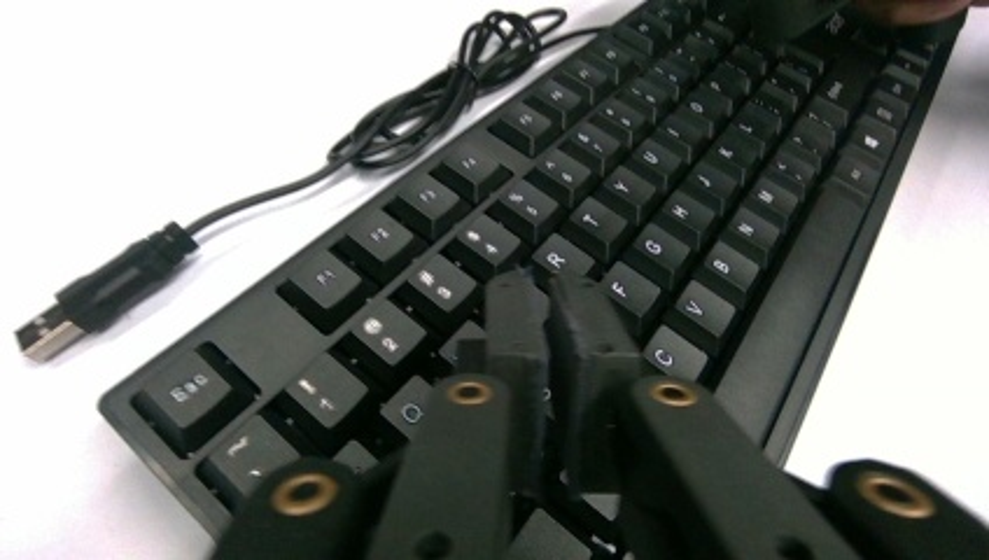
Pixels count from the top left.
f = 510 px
how wide the USB plug is? (in centimetres) Answer in JSON. -> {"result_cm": 1.2}
Which is the more faraway one, the black keyboard or the USB plug? Answer in JSON. -> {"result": "black keyboard"}
How far is the USB plug at (94,299) from the black keyboard at (682,171)? (in centimetres) Answer in JSON. -> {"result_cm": 17.7}
